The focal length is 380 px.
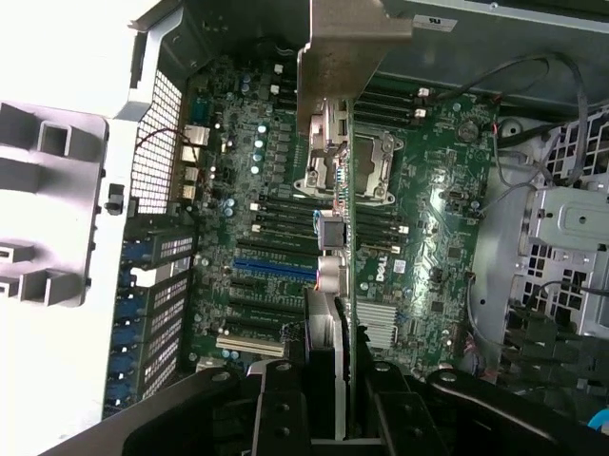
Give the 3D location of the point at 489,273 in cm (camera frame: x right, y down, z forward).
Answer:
(19.8, 4.3, 39.6)

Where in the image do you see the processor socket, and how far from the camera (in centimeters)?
(372, 166), 37.7 centimeters

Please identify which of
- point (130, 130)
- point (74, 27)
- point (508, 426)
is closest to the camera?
point (508, 426)

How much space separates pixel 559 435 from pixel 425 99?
33.5cm

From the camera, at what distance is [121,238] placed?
23.4 centimetres

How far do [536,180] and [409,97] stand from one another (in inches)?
6.29

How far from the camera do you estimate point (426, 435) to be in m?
0.077

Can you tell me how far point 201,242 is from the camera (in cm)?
38.4

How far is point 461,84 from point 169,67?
270mm

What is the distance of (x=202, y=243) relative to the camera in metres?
0.384

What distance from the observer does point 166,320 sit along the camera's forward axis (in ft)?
1.078

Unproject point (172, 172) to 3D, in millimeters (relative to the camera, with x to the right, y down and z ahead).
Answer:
(-119, -55, 341)

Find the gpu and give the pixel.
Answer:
[336, 328]

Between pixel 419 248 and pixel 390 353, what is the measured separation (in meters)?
0.113

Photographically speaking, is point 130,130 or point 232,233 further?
point 232,233

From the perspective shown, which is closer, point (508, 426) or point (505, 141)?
point (508, 426)

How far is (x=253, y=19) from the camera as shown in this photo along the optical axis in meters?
0.304

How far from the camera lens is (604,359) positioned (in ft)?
1.017

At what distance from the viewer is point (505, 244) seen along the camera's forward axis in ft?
1.296
